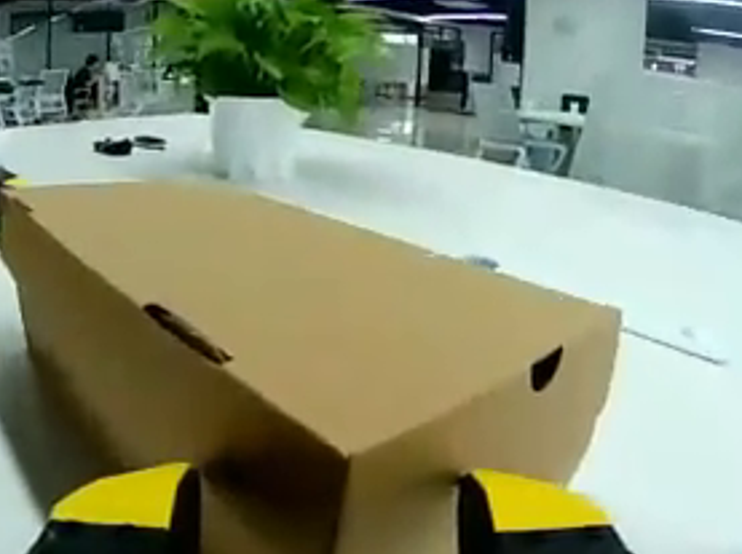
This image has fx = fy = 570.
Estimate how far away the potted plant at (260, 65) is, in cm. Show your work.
Physical size ≈ 27.3 cm
Edge pixels: (203, 96), (365, 11)
Size in the image = √((365 − 203)² + (96 − 11)²) = 183 px
Distance = focal length × physical size / size in the image = 570 × 27.3 / 183 = 85.0 cm
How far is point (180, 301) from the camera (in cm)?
16.2
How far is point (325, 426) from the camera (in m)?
0.10
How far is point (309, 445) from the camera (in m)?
0.10
